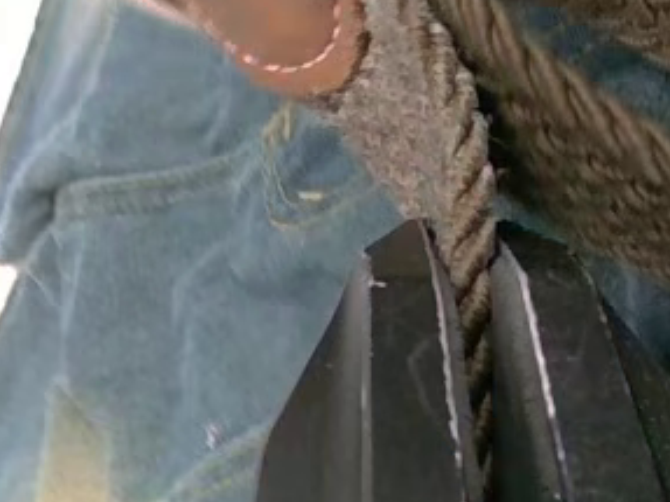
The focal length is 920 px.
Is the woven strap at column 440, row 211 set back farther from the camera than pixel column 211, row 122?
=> No.
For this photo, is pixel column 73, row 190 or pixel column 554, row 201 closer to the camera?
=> Pixel column 554, row 201.
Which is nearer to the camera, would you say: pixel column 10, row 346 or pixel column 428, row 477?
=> Pixel column 428, row 477.
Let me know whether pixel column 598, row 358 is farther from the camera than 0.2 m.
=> No.
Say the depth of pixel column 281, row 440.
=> About 0.070 m.
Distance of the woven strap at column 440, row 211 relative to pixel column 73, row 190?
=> About 0.240 m.
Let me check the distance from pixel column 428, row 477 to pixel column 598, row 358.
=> About 0.017 m.
